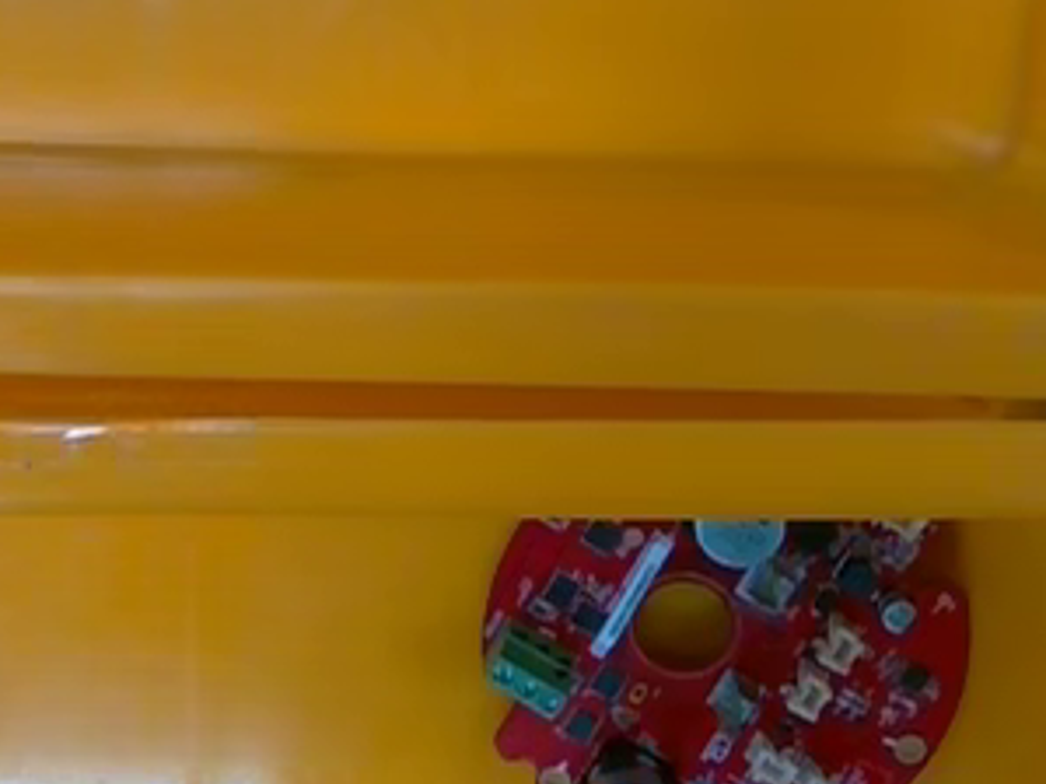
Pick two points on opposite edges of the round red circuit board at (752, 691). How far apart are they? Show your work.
Real span ≈ 8.8 cm
Edges: (497, 688), (959, 695)
Span in pixels = √((959 - 497)² + (695 - 688)²) = 462 px
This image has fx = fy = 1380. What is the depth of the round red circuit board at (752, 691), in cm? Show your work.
Depth = focal length × real span / span in pixels = 1380 × 8.8 / 462 = 26.3 cm
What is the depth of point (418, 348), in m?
0.19
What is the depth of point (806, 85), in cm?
24.3
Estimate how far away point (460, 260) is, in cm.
19.8
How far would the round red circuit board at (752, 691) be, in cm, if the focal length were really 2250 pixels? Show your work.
Depth = focal length × real span / span in pixels = 2250 × 8.8 / 462 = 42.9 cm
